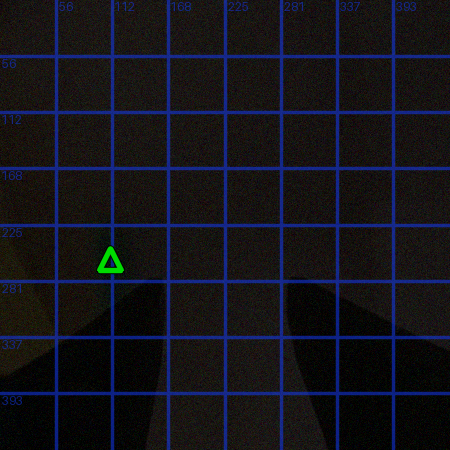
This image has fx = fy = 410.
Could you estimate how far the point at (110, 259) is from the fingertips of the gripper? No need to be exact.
71 mm
